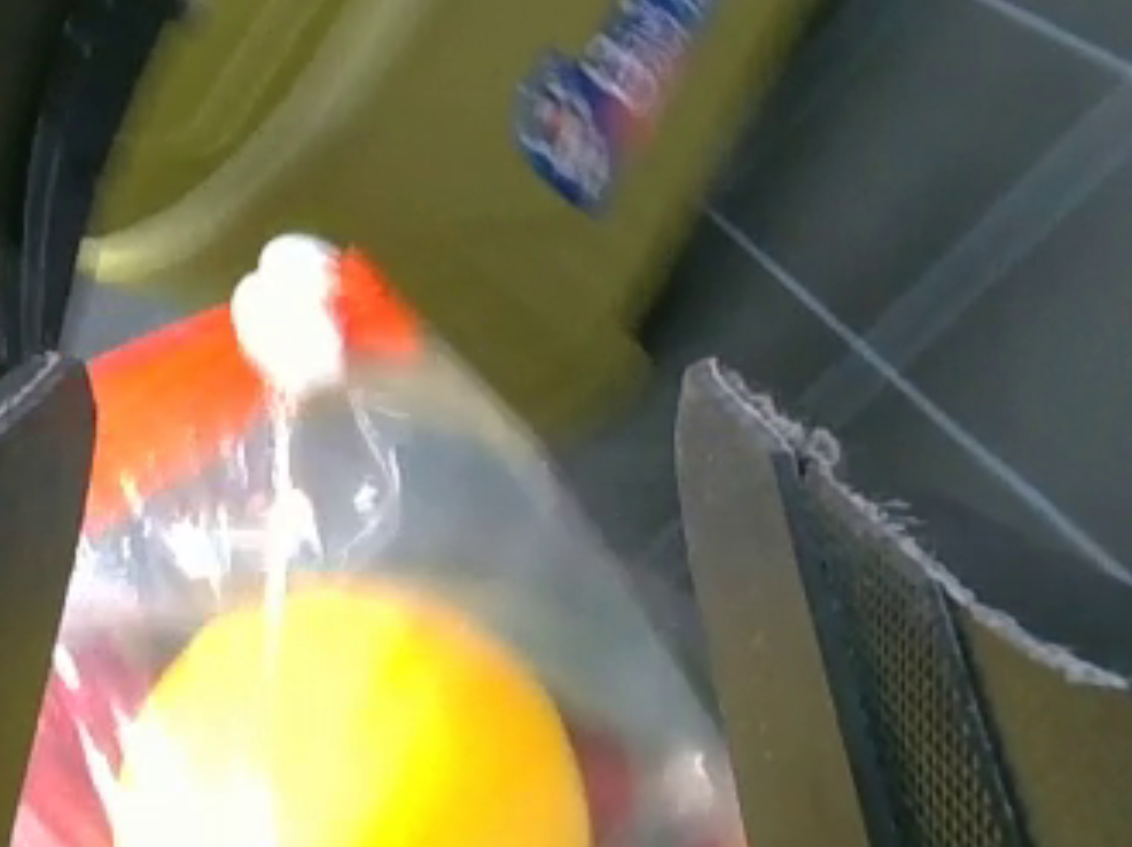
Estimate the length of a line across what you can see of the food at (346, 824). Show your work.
Physical size ≈ 7.4 cm
Edges: (115, 824), (590, 824)
Apparent size = 590 - 115 = 475 px
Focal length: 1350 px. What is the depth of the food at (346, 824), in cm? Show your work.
Distance from the camera = focal length · physical size / apparent size = 1350 · 7.4 / 475 = 21.0 cm
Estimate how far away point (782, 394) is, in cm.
40.7
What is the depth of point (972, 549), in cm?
10.0
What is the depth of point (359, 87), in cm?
33.5
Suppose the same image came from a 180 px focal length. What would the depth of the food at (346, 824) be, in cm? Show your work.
Distance from the camera = focal length · physical size / apparent size = 180 · 7.4 / 475 = 2.8 cm
